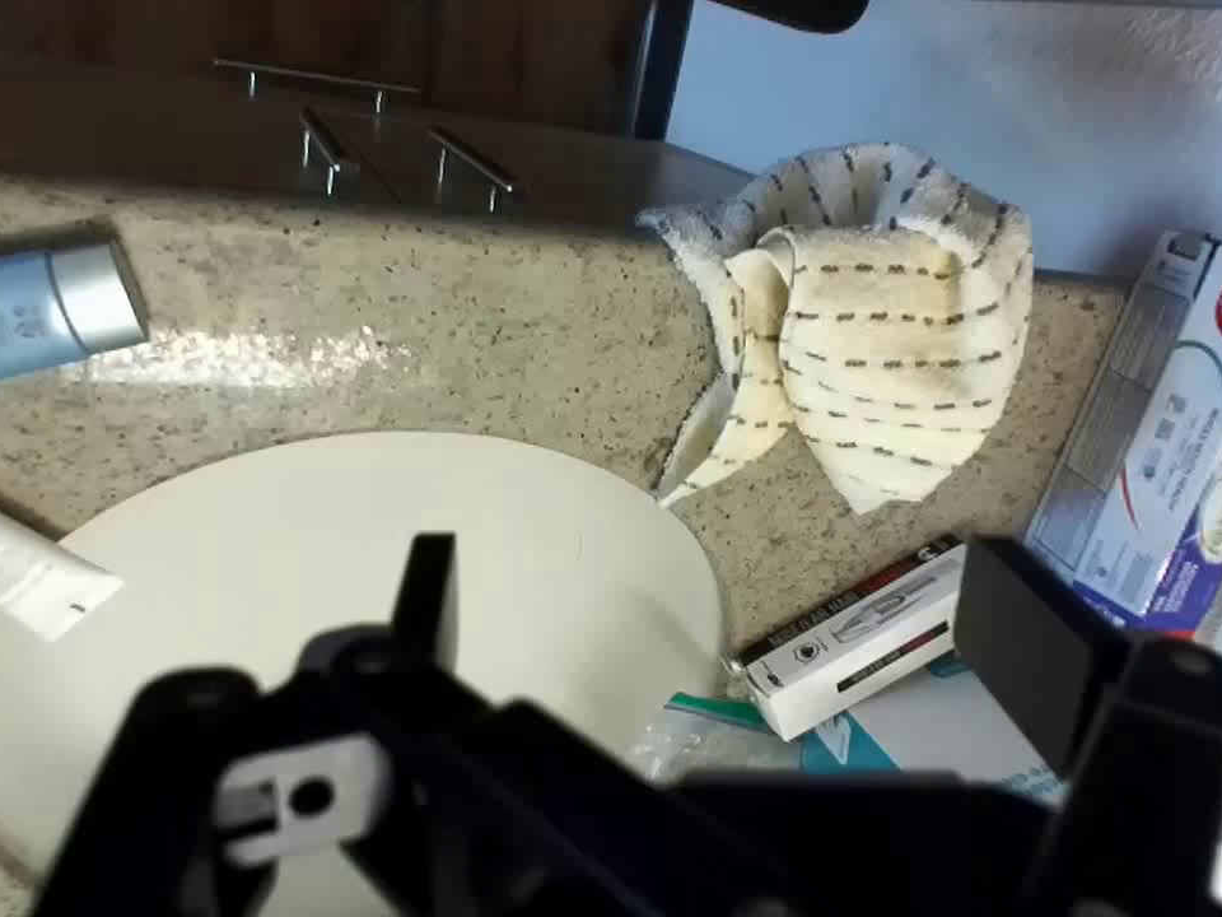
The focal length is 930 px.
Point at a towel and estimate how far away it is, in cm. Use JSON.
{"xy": [854, 263], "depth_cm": 41.9}
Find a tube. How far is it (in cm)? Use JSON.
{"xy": [40, 583], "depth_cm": 40.1}
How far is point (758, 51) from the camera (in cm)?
104.0
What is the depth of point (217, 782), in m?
0.093
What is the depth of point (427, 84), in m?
1.271
